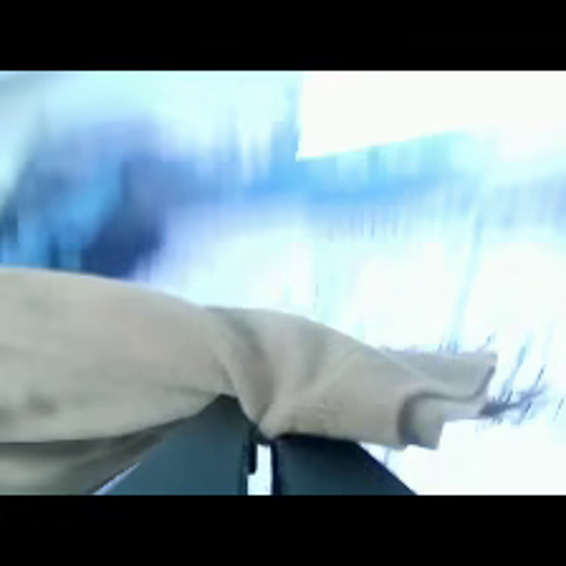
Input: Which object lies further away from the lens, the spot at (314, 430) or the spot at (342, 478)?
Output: the spot at (314, 430)
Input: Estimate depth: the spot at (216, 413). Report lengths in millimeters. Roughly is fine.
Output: around 133 mm
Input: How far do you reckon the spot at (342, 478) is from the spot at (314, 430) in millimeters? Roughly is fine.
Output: around 21 mm
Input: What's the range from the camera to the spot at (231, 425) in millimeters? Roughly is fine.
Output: around 124 mm
